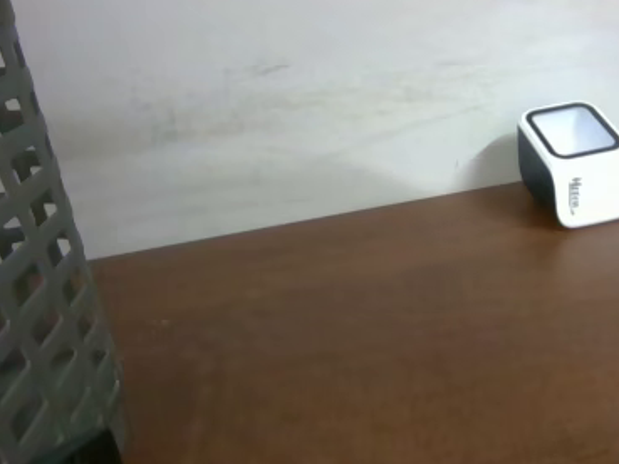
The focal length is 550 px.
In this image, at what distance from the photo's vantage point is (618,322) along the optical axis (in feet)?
1.19

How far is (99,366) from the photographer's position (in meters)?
0.34

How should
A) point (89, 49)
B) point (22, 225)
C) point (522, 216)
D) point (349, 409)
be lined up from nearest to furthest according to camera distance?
point (22, 225) → point (349, 409) → point (522, 216) → point (89, 49)

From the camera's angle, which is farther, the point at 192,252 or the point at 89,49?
the point at 192,252

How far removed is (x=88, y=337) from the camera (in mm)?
326

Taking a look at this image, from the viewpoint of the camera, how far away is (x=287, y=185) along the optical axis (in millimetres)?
634

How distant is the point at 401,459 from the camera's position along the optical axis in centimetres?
30.5

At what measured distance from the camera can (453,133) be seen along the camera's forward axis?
1.981 ft

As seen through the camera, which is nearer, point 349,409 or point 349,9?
point 349,409

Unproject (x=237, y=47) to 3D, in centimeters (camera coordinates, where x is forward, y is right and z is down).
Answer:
(57.3, -6.9, -18.4)

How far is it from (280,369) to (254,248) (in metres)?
0.22

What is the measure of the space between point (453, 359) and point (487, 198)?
278 mm

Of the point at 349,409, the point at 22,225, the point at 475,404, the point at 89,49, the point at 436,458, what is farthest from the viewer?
the point at 89,49

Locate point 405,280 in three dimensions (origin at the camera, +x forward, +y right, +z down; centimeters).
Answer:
(48.1, 8.6, 4.4)

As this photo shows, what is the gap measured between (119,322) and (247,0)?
0.33 metres

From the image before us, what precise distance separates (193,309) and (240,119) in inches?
8.34

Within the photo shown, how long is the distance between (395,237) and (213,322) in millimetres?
201

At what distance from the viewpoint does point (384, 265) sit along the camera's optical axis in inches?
20.23

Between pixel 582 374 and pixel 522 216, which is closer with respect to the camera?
pixel 582 374

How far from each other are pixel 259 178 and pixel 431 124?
0.20 m

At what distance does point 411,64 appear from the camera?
0.57 meters

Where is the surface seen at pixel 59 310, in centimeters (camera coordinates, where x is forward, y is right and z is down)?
(29.9, -12.6, 4.1)

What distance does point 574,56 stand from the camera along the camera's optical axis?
22.20 inches
